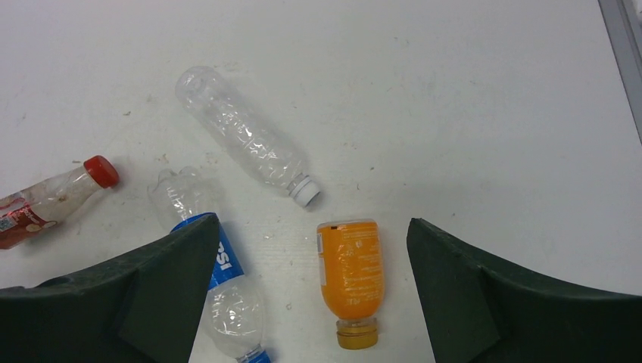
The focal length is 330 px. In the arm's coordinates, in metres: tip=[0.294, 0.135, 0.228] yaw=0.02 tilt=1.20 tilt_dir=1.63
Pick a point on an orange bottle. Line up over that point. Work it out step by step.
Orange bottle: at (350, 262)
Going straight down, the gripper lands at: (333, 257)
Offset right in the picture ≈ 0.017 m
Offset up in the picture ≈ -0.004 m
Picture right, in the arm's axes = (cos(yaw), sin(yaw)) = (cos(0.02), sin(0.02)) = (1.000, 0.020)
Picture up, in the arm's axes = (-sin(yaw), cos(yaw)) = (-0.020, 1.000)
Move = offset right × picture right + offset up × picture up = 0.017 × (1.000, 0.020) + (-0.004) × (-0.020, 1.000) = (0.017, -0.004) m
Target = tip + move = (0.294, 0.135) + (0.017, -0.004) = (0.311, 0.131) m
Distance to move = √(0.017² + (-0.004)²) = 0.017 m
Lined up before the move (within 0.02 m)? 0.017 < 0.02, so yes
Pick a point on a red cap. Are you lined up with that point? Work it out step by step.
Red cap: at (101, 170)
Going straight down, the gripper lands at: (333, 257)
Offset right in the picture ≈ -0.276 m
Offset up in the picture ≈ 0.107 m
Picture right, in the arm's axes = (cos(yaw), sin(yaw)) = (cos(0.02), sin(0.02)) = (1.000, 0.020)
Picture up, in the arm's axes = (-sin(yaw), cos(yaw)) = (-0.020, 1.000)
Move = offset right × picture right + offset up × picture up = -0.276 × (1.000, 0.020) + 0.107 × (-0.020, 1.000) = (-0.278, 0.101) m
Target = tip + move = (0.294, 0.135) + (-0.278, 0.101) = (0.016, 0.236) m
Distance to move = √((-0.278)² + 0.101²) = 0.296 m
Lined up (within 0.02 m)? 0.296 ≥ 0.02, so no
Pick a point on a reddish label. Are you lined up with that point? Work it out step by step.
Reddish label: at (23, 224)
Going straight down, the gripper lands at: (333, 257)
Offset right in the picture ≈ -0.347 m
Offset up in the picture ≈ 0.040 m
Picture right, in the arm's axes = (cos(yaw), sin(yaw)) = (cos(0.02), sin(0.02)) = (1.000, 0.020)
Picture up, in the arm's axes = (-sin(yaw), cos(yaw)) = (-0.020, 1.000)
Move = offset right × picture right + offset up × picture up = -0.347 × (1.000, 0.020) + 0.040 × (-0.020, 1.000) = (-0.348, 0.033) m
Target = tip + move = (0.294, 0.135) + (-0.348, 0.033) = (-0.054, 0.168) m
Distance to move = √((-0.348)² + 0.033²) = 0.350 m
Lined up (within 0.02 m)? 0.350 ≥ 0.02, so no
